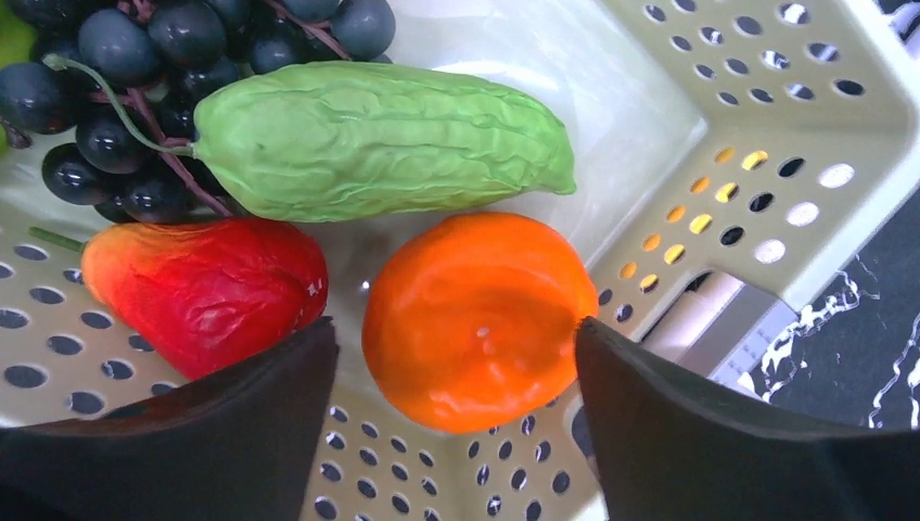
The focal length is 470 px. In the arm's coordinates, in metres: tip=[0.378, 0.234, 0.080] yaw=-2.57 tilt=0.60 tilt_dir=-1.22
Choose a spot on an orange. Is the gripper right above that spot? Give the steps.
Orange: pixel (472, 315)
Where the gripper would land: (454, 325)
Gap right in the picture ≈ 0.004 m
Gap up in the picture ≈ 0.008 m
Picture right, in the arm's axes = (cos(yaw), sin(yaw)) = (cos(-2.57), sin(-2.57)) = (-0.841, -0.541)
Picture up, in the arm's axes = (-sin(yaw), cos(yaw)) = (0.541, -0.841)
Move = gap right · picture right + gap up · picture up = 0.004 · (-0.841, -0.541) + 0.008 · (0.541, -0.841) = (0.001, -0.009) m
Target = tip + move = (0.378, 0.234) + (0.001, -0.009) = (0.379, 0.225) m
Distance to move = √(0.001² + (-0.009)²) = 0.009 m
Lined up (within 0.02 m)? 0.009 < 0.02, so yes
